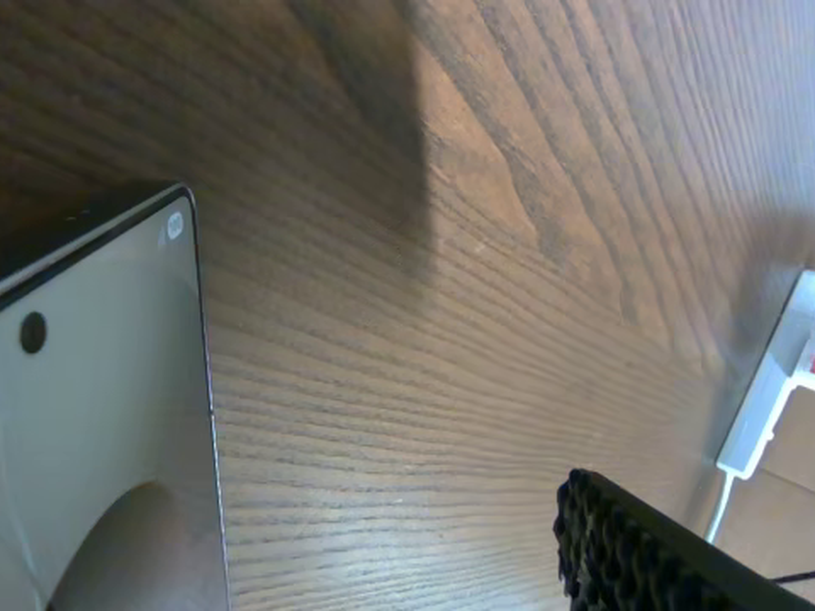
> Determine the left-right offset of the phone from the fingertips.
I'd say 3.9 centimetres left.
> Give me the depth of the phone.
Depth: 6.4 centimetres.
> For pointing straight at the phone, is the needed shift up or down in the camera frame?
I'd say up.
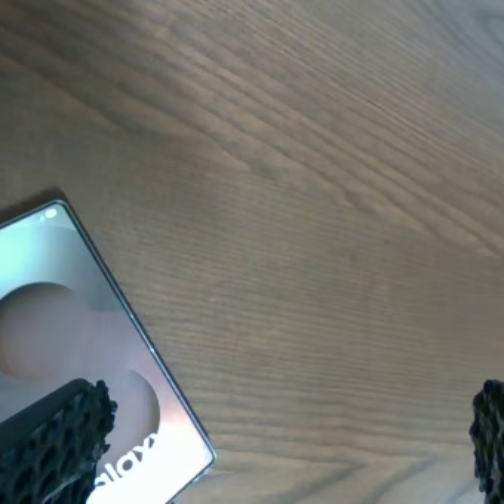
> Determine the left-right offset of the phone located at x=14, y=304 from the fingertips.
I'd say 12.7 centimetres left.
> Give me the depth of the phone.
Depth: 21.9 centimetres.
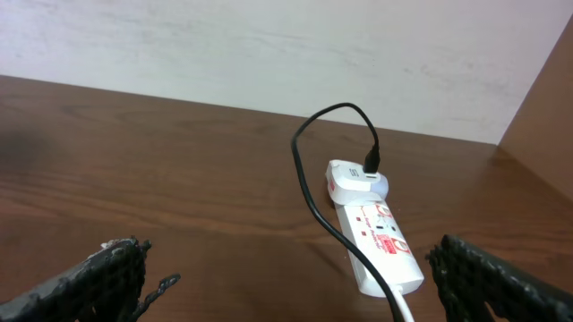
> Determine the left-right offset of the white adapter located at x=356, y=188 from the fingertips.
I'd say 8.4 centimetres right.
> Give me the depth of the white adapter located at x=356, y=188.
Depth: 34.2 centimetres.
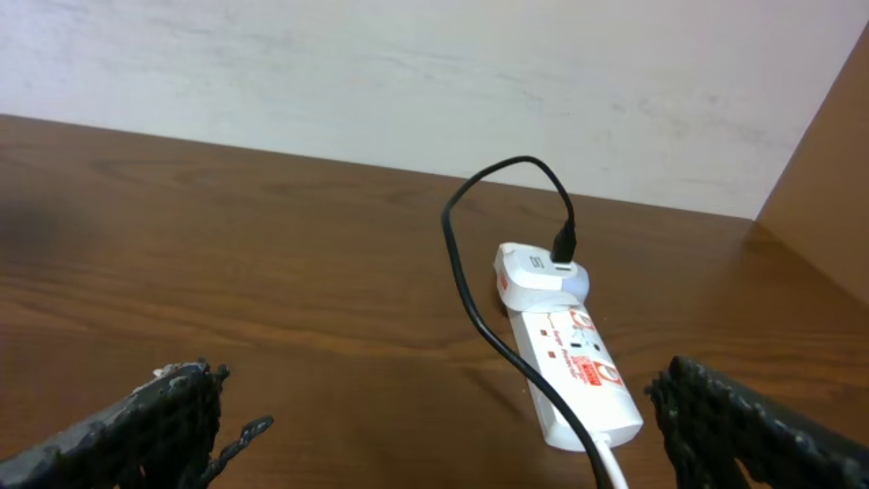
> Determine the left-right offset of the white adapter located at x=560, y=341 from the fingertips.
I'd say 9.5 centimetres right.
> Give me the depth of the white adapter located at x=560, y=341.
Depth: 32.7 centimetres.
